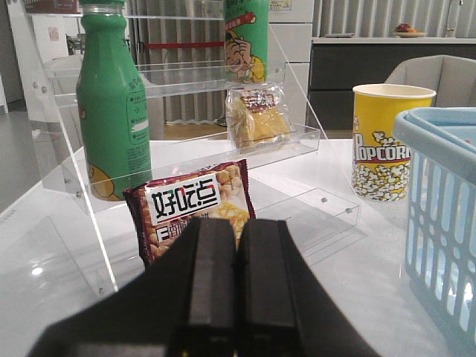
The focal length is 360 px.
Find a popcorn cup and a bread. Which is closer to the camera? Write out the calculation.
Popcorn cup: at (386, 142), depth ≈ 55.9 cm
Bread: at (258, 120), depth ≈ 49.7 cm
Compare the depths: 49.7 < 55.9
Closer to the camera: bread
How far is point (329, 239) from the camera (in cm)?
49.7
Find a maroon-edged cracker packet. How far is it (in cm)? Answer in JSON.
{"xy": [197, 207], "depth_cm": 37.4}
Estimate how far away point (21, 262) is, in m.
0.446
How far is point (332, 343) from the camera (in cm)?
6.5
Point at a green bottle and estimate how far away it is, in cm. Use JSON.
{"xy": [114, 111], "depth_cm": 34.9}
